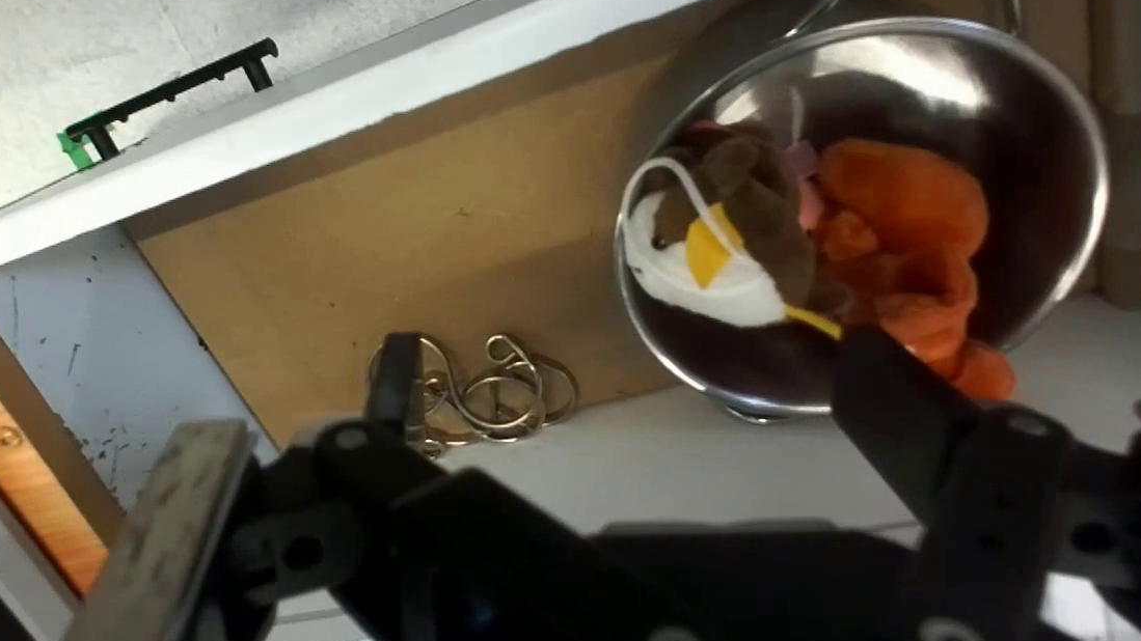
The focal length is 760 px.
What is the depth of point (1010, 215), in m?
0.208
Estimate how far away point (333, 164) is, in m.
0.259
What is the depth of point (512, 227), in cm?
26.3
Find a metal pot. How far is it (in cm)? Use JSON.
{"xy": [925, 81], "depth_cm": 21.1}
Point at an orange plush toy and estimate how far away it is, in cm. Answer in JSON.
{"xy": [902, 229], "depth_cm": 19.8}
